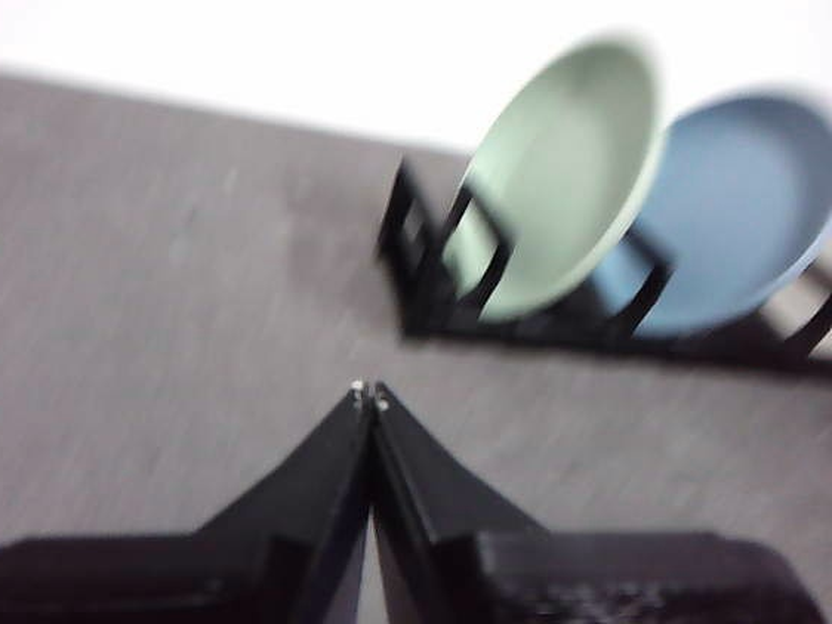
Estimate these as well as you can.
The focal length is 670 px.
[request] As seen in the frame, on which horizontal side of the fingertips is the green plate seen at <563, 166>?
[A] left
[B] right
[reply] [B] right
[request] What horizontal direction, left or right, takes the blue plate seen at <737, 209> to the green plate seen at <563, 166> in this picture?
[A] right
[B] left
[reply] [B] left
